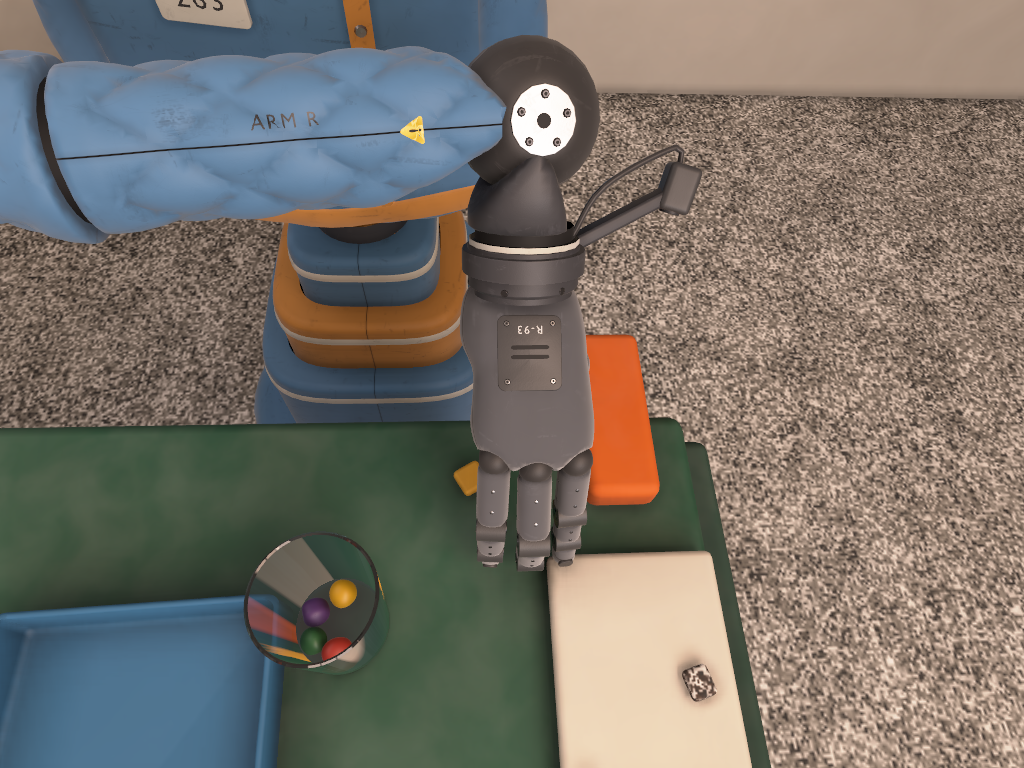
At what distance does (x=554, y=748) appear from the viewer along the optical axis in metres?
0.39

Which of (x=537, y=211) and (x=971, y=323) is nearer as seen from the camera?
(x=537, y=211)

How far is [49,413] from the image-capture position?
1.39 metres

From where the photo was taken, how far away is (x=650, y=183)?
1810 millimetres

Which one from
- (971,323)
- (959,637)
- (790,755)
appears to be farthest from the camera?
(971,323)

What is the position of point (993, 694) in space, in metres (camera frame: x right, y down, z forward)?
(0.894, 0.576, 1.208)

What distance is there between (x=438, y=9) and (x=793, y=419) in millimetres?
1257

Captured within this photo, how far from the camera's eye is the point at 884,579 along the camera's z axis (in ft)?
4.27

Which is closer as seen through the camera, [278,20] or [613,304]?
[278,20]

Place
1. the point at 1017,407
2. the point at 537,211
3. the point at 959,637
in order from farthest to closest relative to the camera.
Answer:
1. the point at 1017,407
2. the point at 959,637
3. the point at 537,211

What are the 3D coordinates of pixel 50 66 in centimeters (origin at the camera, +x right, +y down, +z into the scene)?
(-19.5, -13.4, 27.5)

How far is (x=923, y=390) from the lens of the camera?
152.4 centimetres

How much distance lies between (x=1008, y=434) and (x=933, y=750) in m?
0.73

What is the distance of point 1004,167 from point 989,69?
322 mm

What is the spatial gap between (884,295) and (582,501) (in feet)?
5.25

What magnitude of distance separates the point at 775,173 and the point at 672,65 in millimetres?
442

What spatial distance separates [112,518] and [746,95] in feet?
6.92

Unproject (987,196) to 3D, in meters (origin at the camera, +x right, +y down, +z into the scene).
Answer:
(1.354, -0.534, 1.852)

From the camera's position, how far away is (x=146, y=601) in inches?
16.25

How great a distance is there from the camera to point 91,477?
0.45 metres

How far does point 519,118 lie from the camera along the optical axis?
0.29 metres

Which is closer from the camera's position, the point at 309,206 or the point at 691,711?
the point at 309,206

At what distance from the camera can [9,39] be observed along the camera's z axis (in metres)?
1.76
